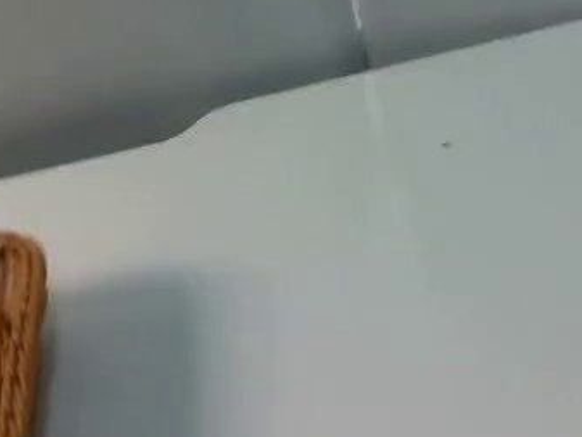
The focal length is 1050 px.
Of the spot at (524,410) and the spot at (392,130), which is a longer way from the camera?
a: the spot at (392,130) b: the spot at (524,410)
a
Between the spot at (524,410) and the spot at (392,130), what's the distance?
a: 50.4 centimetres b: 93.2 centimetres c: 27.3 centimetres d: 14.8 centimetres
c
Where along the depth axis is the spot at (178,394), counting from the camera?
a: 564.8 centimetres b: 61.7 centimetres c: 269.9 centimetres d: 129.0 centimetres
b
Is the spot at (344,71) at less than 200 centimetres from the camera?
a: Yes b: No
a
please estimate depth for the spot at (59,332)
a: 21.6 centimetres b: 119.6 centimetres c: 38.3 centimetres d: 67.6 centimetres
d
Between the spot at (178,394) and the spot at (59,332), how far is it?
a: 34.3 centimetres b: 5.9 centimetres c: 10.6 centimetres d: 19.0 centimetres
c
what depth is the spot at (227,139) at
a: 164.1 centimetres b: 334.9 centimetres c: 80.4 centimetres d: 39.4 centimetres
c
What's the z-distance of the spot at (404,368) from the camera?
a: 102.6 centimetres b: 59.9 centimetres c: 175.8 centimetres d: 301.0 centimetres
b
